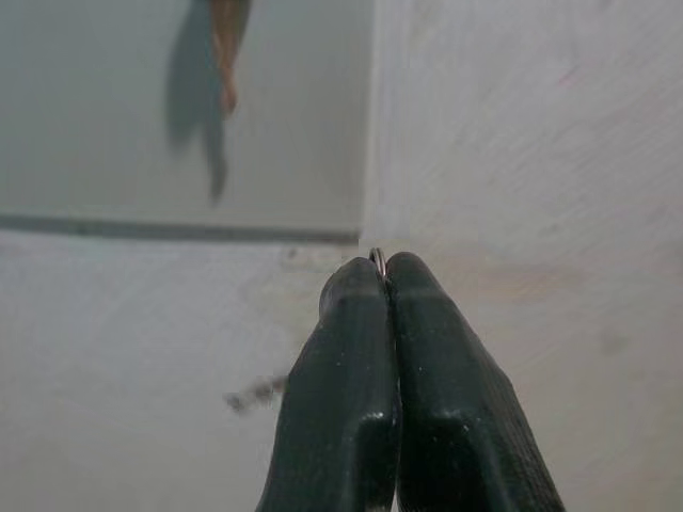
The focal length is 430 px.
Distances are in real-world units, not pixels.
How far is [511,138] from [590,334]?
0.13m

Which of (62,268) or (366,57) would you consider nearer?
(366,57)

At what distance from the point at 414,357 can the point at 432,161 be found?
6.33 inches

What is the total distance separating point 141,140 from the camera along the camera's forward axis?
0.21 metres

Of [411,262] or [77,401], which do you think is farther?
[77,401]

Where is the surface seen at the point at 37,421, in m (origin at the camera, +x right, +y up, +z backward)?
(-0.205, -0.115, -0.291)

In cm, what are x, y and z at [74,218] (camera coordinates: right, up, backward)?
(-14.3, 1.7, -23.0)

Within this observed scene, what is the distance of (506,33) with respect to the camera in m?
0.19

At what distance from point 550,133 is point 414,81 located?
0.07m

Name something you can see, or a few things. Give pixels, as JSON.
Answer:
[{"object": "thin metal key ring", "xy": [376, 257]}]

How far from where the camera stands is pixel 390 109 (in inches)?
7.92

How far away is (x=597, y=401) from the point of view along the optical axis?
26.9 centimetres

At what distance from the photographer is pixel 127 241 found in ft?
0.77

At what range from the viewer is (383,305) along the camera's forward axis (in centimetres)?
7.5

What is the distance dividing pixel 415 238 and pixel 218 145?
0.11 m

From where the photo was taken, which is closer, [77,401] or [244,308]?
[244,308]

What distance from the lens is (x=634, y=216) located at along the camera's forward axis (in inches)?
8.65

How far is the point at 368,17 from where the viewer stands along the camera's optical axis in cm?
18.6
